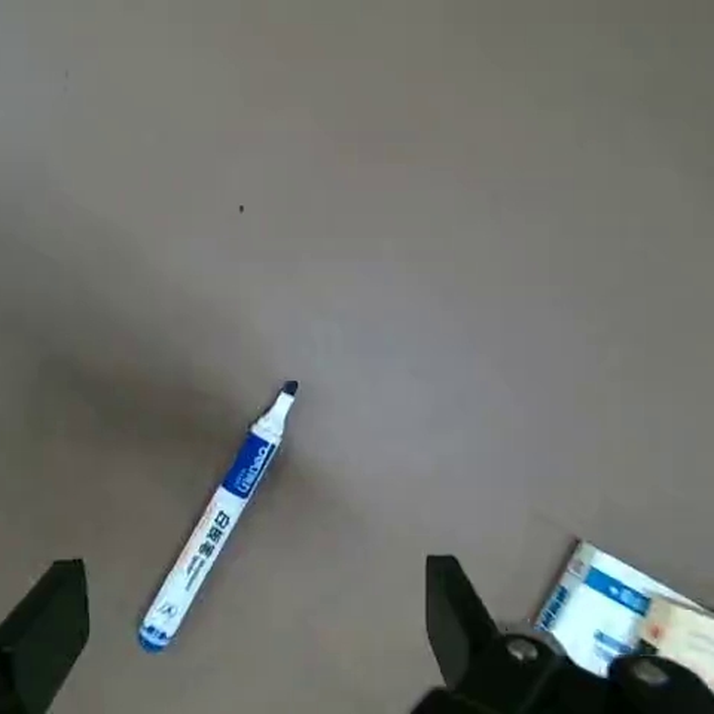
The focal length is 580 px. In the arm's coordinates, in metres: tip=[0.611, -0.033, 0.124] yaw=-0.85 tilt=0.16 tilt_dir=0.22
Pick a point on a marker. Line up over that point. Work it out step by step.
Marker: at (167, 610)
Going straight down, the gripper lands at: (258, 485)
Gap right in the image ≈ -0.041 m
Gap up in the image ≈ -0.054 m
Image right, in the arm's axes = (cos(yaw), sin(yaw)) = (cos(-0.85), sin(-0.85)) = (0.660, -0.751)
Image up, in the arm's axes = (-sin(yaw), cos(yaw)) = (0.751, 0.660)
Move = gap right × image right + gap up × image up = -0.041 × (0.660, -0.751) + (-0.054) × (0.751, 0.660) = (-0.068, -0.005) m
New position = tip + move = (0.611, -0.033) + (-0.068, -0.005) = (0.543, -0.038) m
Distance to move = √((-0.068)² + (-0.005)²) = 0.068 m
Lined up before moving (within 0.02 m)? 0.068 ≥ 0.02, so no
